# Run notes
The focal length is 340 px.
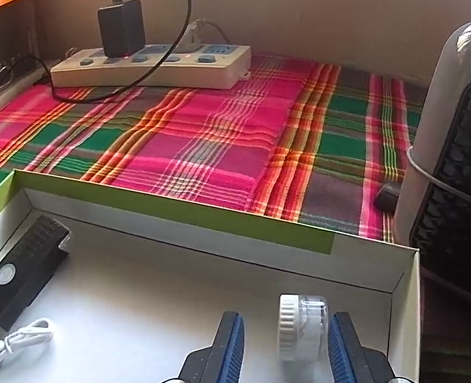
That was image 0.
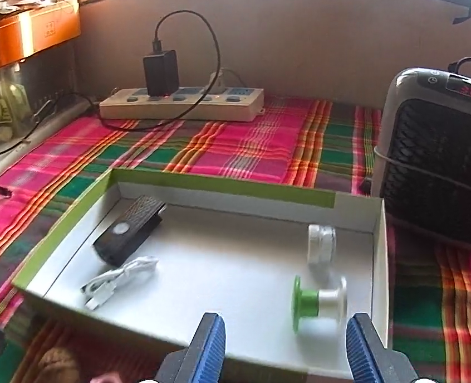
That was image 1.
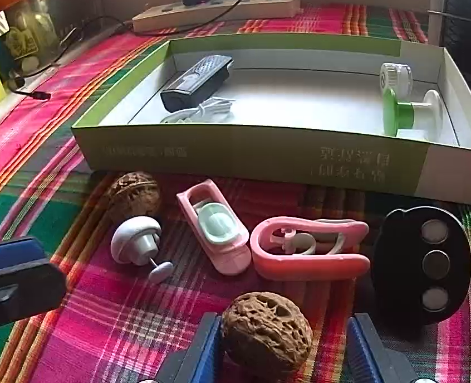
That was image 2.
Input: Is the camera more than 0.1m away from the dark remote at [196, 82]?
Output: yes
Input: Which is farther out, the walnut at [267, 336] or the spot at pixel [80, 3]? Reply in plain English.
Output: The spot at pixel [80, 3] is farther.
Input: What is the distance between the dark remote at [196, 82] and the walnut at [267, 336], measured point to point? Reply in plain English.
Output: Roughly 0.191m.
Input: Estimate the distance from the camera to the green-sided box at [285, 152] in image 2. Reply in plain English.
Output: Maybe 0.165m.
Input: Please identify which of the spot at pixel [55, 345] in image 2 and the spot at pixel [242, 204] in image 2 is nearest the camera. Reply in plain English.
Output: I'd say the spot at pixel [55, 345] in image 2.
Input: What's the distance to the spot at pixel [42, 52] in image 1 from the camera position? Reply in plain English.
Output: It's roughly 0.509m from the lens.
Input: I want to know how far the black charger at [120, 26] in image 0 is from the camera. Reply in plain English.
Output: About 0.349m from the camera.
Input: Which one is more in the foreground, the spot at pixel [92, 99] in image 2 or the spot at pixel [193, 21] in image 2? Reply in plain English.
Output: The spot at pixel [92, 99] in image 2 is the nearer one.
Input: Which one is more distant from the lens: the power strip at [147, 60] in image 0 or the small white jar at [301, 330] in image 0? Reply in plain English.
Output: Probably the power strip.
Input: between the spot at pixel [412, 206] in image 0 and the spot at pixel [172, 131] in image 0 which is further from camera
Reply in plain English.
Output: The spot at pixel [172, 131] in image 0 is the farther one.
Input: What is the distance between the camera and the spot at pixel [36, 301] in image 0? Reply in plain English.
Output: 0.160m, roughly.
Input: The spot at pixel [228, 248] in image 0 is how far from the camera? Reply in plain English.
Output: It's roughly 0.168m from the lens.
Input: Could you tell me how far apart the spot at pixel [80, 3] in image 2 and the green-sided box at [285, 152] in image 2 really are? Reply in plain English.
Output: Looks like 0.600m.
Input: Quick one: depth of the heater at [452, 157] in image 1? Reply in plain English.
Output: 0.205m from the camera.
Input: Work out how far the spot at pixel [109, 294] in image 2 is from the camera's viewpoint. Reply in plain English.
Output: Around 0.149m.
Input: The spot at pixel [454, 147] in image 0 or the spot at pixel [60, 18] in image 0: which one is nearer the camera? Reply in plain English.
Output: Closer: the spot at pixel [454, 147] in image 0
